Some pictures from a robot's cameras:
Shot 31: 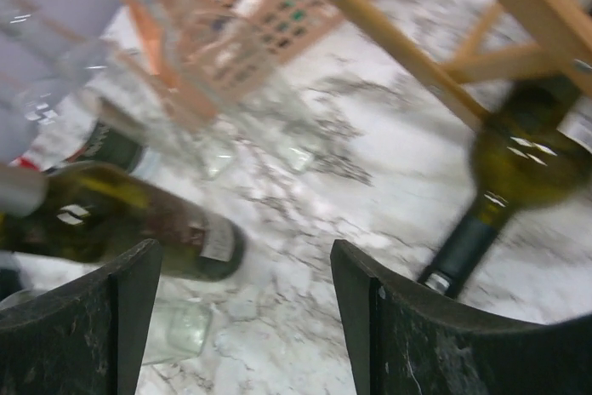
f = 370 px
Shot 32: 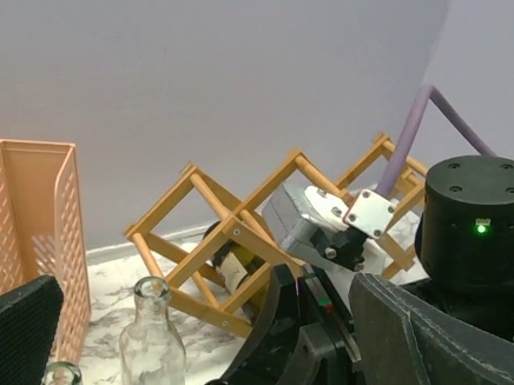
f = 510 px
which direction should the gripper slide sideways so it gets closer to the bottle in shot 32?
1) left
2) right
1) left
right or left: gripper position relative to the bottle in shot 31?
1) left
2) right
2) right
